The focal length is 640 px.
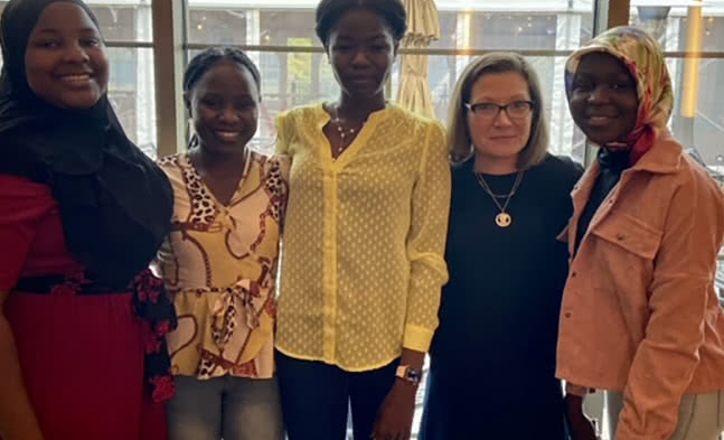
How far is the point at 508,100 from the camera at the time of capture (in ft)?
4.63

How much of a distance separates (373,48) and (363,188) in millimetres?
309

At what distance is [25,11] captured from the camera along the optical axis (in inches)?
45.0

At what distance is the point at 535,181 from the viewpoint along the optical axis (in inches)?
57.1

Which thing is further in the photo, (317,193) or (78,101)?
(317,193)

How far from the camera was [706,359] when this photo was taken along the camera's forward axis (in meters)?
1.21

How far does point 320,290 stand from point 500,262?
404 mm

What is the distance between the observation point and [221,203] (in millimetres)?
1417

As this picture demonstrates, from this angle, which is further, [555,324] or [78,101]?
[555,324]

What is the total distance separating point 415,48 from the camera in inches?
76.6

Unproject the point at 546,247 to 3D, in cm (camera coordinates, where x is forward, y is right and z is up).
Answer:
(142, 41, -6)

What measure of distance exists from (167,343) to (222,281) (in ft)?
0.57

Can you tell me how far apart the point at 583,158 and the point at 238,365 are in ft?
4.16

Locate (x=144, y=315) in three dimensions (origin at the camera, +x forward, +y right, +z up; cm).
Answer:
(130, -44, -19)

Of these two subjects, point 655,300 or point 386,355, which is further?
point 386,355

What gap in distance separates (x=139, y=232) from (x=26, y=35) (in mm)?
406

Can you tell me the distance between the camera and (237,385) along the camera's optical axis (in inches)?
56.0

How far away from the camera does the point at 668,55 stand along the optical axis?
1.95 metres

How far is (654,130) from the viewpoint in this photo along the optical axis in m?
1.23

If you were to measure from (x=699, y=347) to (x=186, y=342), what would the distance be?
1036 millimetres

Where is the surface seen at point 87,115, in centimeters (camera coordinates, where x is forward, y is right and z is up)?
(123, -53, 20)
